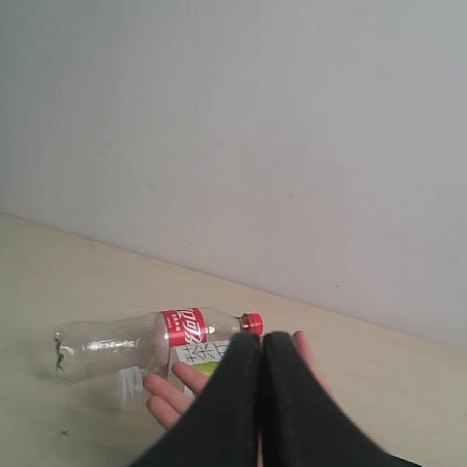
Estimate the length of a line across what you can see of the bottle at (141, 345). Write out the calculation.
True size ≈ 23.6 cm
Edges: (55, 356), (262, 332)
Size in the image = √((262 − 55)² + (356 − 332)²) = 208 px
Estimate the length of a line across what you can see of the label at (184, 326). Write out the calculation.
True size ≈ 4.3 cm
Edges: (168, 329), (204, 324)
Size in the image = √((204 − 168)² + (329 − 324)²) = 36 px
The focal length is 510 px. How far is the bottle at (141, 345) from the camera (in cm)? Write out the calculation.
Depth = focal length × true size / size in the image = 510 × 23.6 / 208 = 57.9 cm
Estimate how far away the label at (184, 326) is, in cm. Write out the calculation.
Depth = focal length × true size / size in the image = 510 × 4.3 / 36 = 60.9 cm
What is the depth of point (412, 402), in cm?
59.4
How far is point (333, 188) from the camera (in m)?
0.708
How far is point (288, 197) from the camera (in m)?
0.735
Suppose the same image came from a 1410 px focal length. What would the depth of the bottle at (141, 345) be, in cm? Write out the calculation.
Depth = focal length × true size / size in the image = 1410 × 23.6 / 208 = 160.0 cm
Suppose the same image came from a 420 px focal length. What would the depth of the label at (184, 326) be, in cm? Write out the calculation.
Depth = focal length × true size / size in the image = 420 × 4.3 / 36 = 50.2 cm
